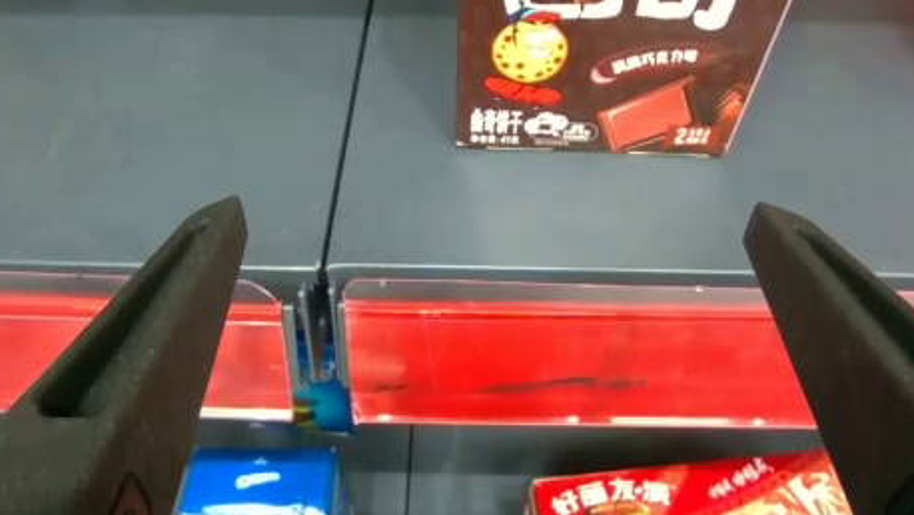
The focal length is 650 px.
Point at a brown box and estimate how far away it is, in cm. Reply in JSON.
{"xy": [629, 12], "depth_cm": 21.1}
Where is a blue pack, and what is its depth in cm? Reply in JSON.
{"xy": [268, 502], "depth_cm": 48.4}
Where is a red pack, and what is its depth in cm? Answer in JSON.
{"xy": [695, 512], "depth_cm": 48.6}
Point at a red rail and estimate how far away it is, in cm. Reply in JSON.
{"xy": [619, 362], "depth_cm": 22.5}
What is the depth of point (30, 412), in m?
0.07
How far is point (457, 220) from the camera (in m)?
0.23
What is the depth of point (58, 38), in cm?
28.0
